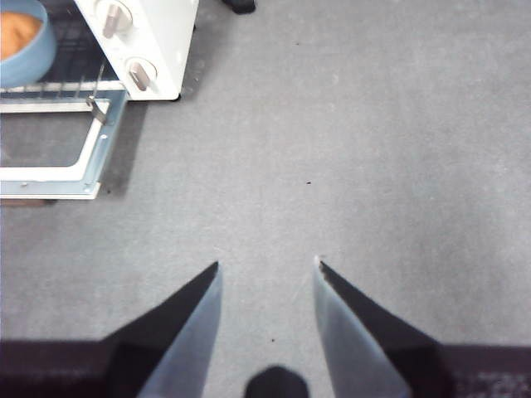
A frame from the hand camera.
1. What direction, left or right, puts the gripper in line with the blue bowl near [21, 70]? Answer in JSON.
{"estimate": "left"}
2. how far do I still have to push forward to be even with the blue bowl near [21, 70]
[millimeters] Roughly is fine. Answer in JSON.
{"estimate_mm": 325}
